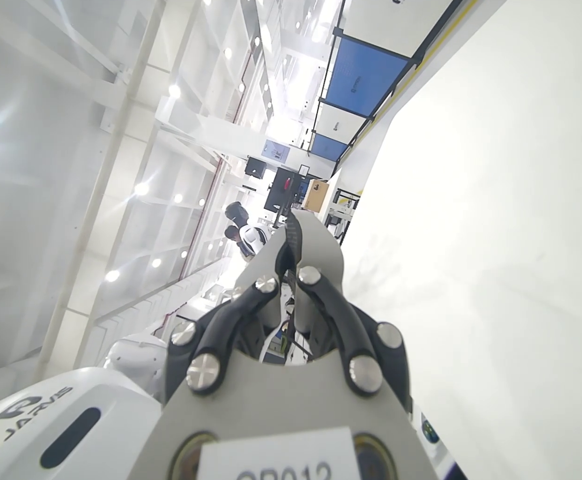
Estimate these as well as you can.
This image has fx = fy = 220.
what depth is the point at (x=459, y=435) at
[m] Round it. ~0.18 meters.
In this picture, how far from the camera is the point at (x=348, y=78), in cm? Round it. ~302 centimeters.
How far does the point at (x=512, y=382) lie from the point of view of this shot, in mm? ~160 millimeters.
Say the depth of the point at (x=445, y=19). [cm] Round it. ~195 centimeters.
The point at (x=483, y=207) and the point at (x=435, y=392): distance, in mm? ~203 millimeters.
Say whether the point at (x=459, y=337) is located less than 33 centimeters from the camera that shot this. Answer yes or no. Yes.
